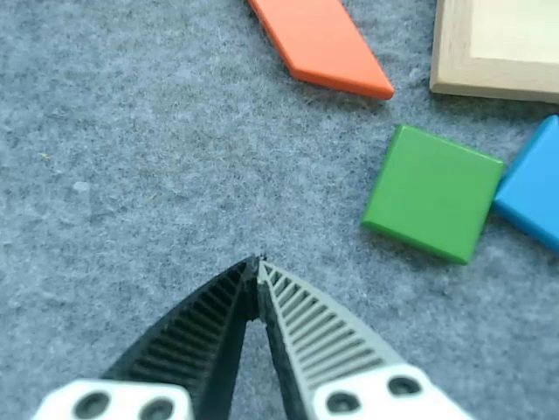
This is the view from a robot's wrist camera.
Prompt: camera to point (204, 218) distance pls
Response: The camera is 14 cm from point (204, 218).

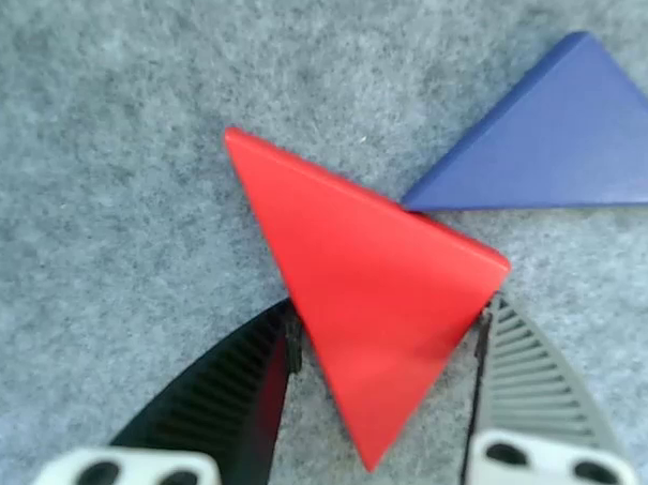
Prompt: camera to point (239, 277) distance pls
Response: The camera is 12 cm from point (239, 277).

